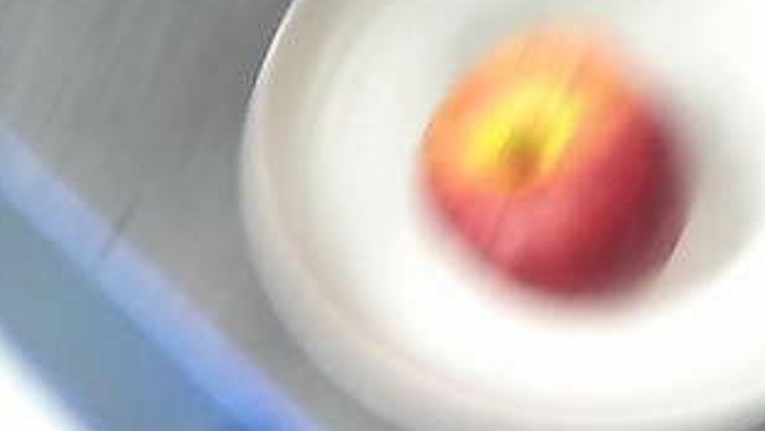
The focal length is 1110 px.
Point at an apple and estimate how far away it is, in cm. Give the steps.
Position in the image: (544, 146)
Endpoints: (474, 64), (635, 279)
Size in the image = sqrt((635 - 474)**2 + (279 - 64)**2) = 269 px
Real size ~ 6.8 cm
Depth = focal length * real size / size in the image = 1110 * 6.8 / 269 = 28.1 cm
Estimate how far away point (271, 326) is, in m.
0.347
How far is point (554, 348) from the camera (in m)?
0.318
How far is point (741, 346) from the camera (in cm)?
30.2
